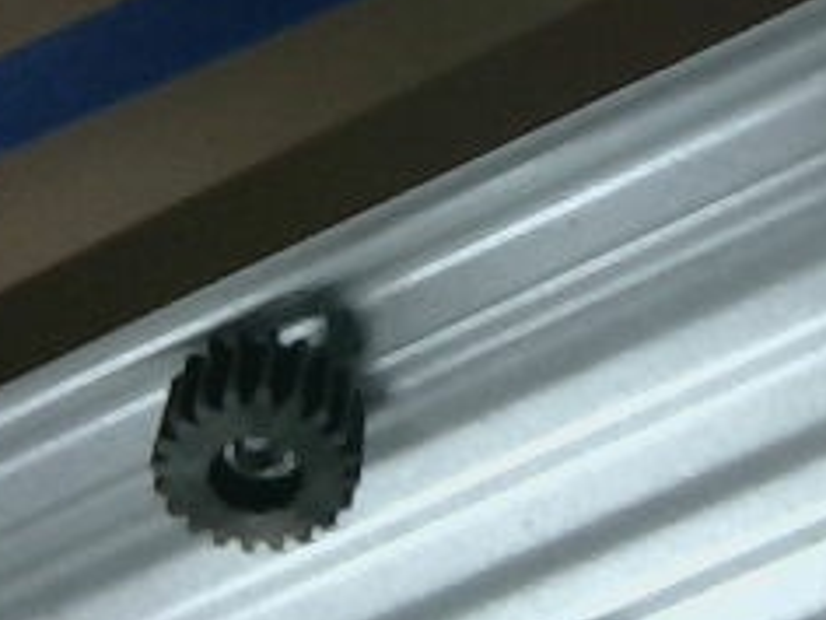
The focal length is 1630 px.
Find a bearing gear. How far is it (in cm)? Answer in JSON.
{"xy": [257, 453], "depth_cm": 17.7}
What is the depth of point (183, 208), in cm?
18.7
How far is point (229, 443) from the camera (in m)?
0.175
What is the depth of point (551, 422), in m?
0.186
